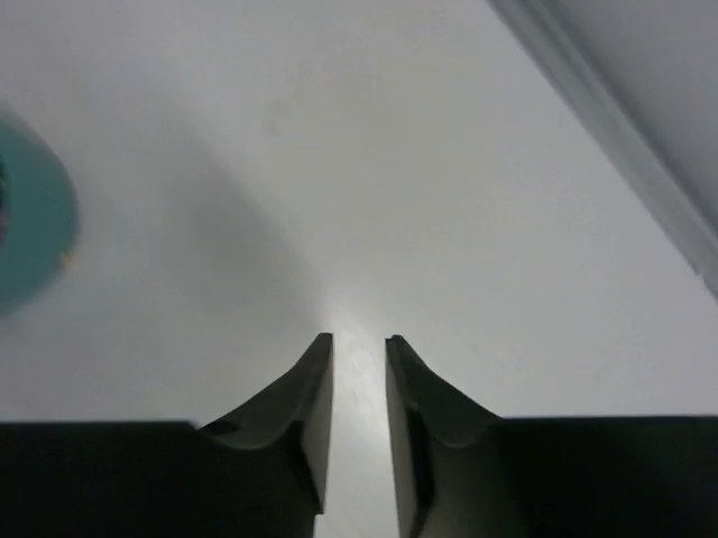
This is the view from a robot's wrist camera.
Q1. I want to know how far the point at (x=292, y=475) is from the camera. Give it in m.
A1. 0.073 meters

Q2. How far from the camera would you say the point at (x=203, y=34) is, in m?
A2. 0.349 meters

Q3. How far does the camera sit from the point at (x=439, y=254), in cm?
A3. 37.9 centimeters

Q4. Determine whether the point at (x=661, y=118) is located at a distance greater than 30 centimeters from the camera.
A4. yes

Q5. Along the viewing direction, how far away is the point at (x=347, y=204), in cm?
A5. 36.6 centimeters

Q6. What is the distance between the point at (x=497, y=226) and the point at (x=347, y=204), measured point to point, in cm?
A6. 13.4 centimeters

